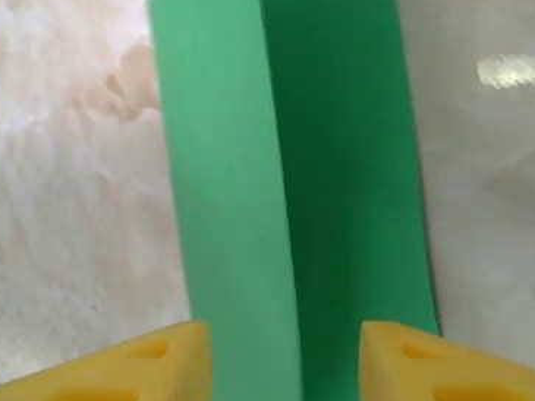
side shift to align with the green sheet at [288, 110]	1 mm right
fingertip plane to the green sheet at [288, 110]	79 mm
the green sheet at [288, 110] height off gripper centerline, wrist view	7 mm up
